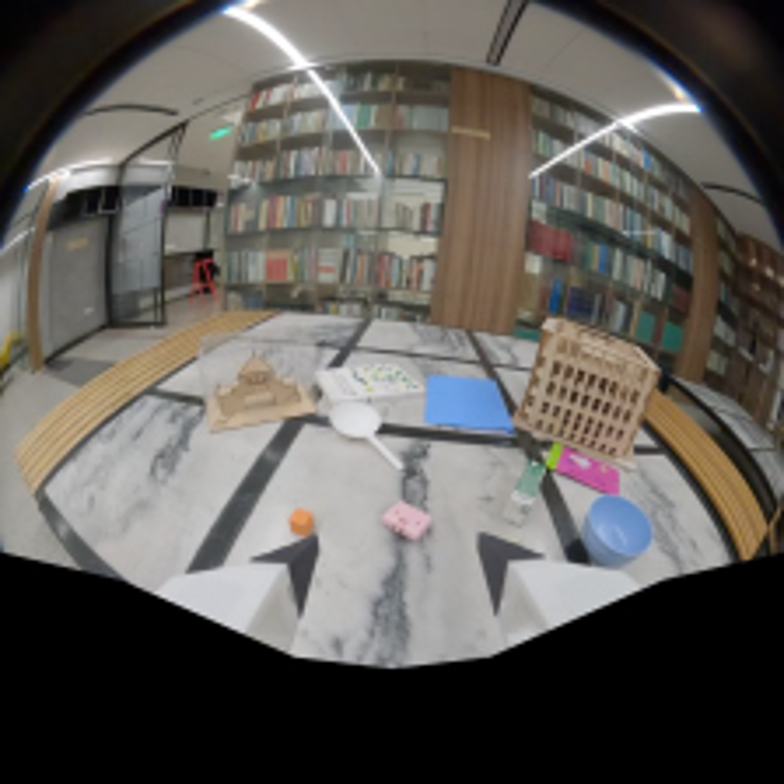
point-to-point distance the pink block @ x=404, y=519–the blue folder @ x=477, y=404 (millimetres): 495
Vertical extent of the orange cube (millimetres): 34
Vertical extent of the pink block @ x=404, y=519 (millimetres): 24
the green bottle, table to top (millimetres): 55
